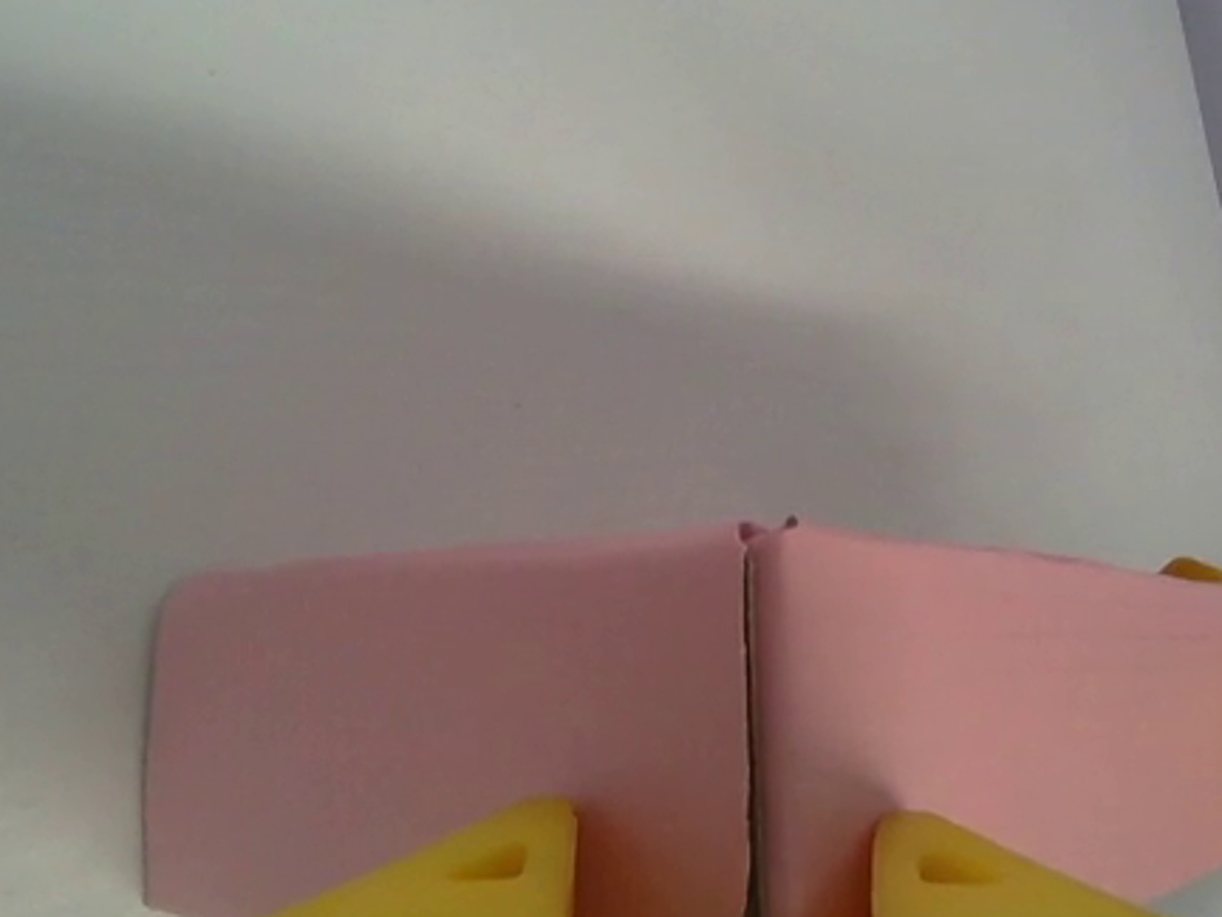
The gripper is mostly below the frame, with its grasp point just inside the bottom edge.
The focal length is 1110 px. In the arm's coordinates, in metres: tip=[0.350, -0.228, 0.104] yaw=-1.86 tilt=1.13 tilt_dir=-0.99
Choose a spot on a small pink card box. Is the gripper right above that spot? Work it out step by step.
Small pink card box: pixel (445, 717)
Where the gripper would land: (186, 846)
Offset right in the picture ≈ -0.010 m (as if seen from straight overhead; perspective puts the point's pixel right of the landing spot)
Offset up in the picture ≈ 0.014 m
Picture right, in the arm's axes = (cos(yaw), sin(yaw)) = (cos(-1.86), sin(-1.86)) = (-0.285, -0.958)
Picture up, in the arm's axes = (-sin(yaw), cos(yaw)) = (0.958, -0.285)
Move = offset right × picture right + offset up × picture up = -0.010 × (-0.285, -0.958) + 0.014 × (0.958, -0.285) = (0.016, 0.006) m
Target = tip + move = (0.350, -0.228) + (0.016, 0.006) = (0.366, -0.222) m
Distance to move = √(0.016² + 0.006²) = 0.017 m
Lined up (within 0.02 m)? 0.017 < 0.02, so yes
